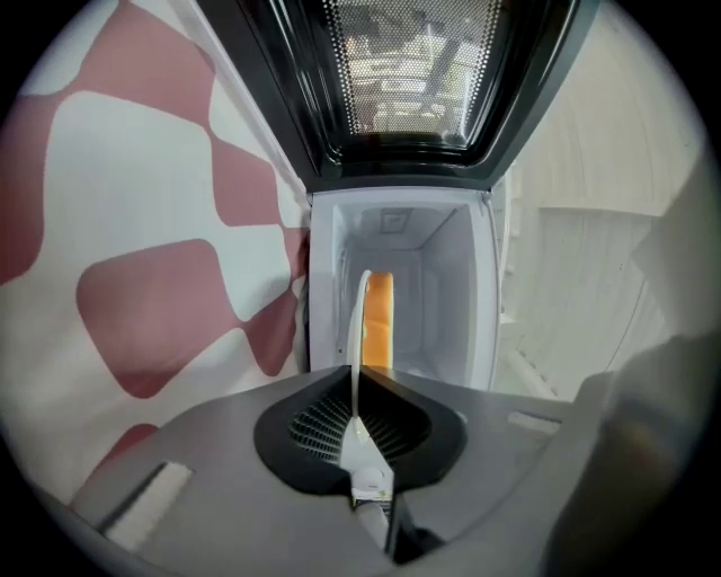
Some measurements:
Query: Estimate how far from the lens the spot at (409, 293) is. (in metres) Leave out the unit.
Result: 0.441
Query: The spot at (211, 277) from the spot at (320, 202), distance (metres)? Leave out the unit.
Result: 0.167
Query: Quick one: depth of the spot at (320, 202) (metres)? Leave out the unit.
Result: 0.210
Query: Which is the closer of the two, the spot at (364, 197) or the spot at (400, 318)?
Result: spot at (364, 197)
Query: distance from camera to the spot at (344, 257) (metres)? Leave out the unit.
Result: 0.253
